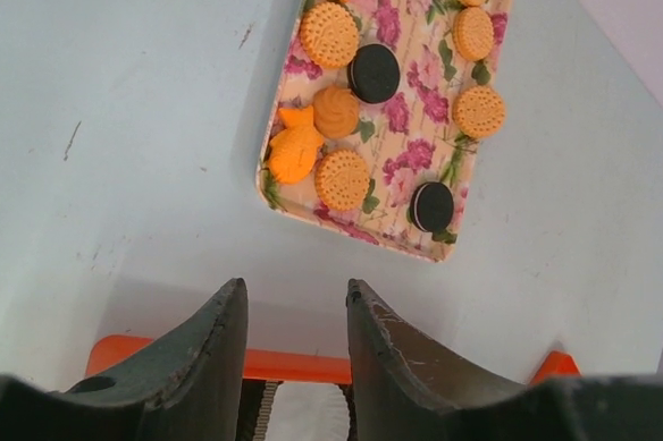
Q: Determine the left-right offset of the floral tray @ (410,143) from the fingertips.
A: Should be 9.8 centimeters right.
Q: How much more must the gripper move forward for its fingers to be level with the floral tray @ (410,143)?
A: 25.0 centimeters along the approach axis.
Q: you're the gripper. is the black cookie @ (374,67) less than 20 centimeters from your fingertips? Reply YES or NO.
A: NO
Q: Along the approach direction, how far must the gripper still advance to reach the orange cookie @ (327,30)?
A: Still 26.4 centimeters.
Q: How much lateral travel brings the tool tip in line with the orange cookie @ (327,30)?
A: Close to 2.2 centimeters right.
